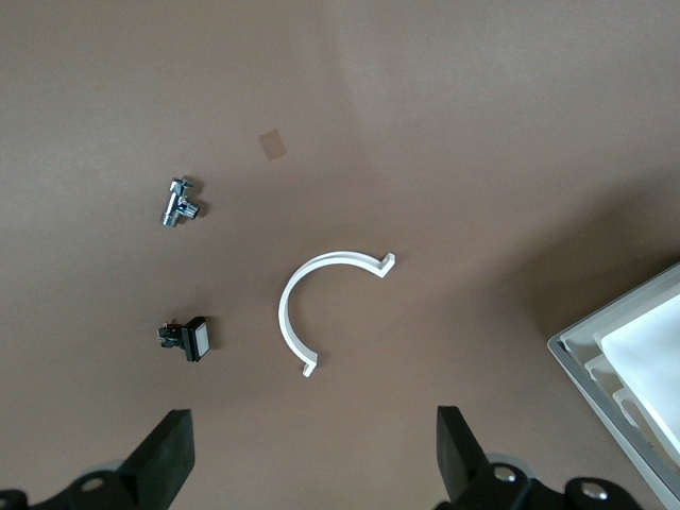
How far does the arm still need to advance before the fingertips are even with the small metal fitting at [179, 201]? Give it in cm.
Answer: 32.4 centimeters
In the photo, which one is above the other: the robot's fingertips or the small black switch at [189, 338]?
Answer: The small black switch at [189, 338]
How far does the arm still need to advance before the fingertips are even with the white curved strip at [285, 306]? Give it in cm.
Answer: 35.5 centimeters
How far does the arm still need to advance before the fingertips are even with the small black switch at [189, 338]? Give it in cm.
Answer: 34.5 centimeters
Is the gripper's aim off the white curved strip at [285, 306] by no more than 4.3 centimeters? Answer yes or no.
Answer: No
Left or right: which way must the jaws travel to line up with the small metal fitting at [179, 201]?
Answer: Left
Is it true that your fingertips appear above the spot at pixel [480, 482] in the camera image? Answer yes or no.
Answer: Yes
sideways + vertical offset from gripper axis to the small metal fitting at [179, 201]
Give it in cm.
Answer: 18.2 centimeters left / 10.2 centimeters up
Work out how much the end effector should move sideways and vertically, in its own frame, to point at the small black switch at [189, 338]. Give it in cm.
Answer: 18.3 centimeters left / 6.7 centimeters down
